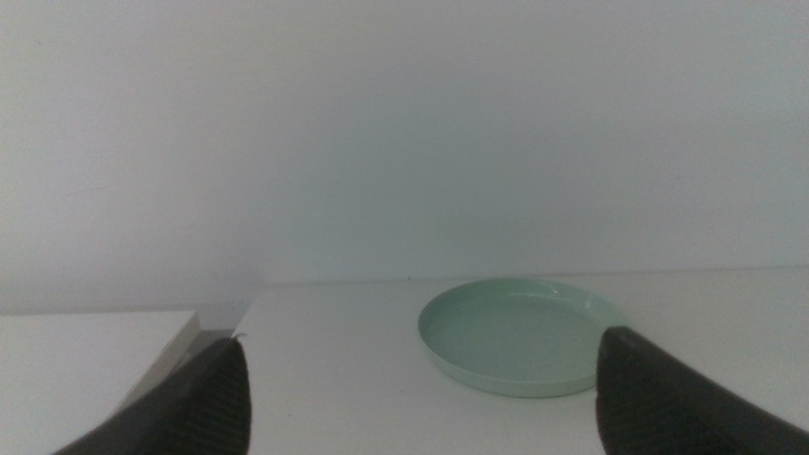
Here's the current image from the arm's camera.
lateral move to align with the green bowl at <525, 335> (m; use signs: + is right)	0.105
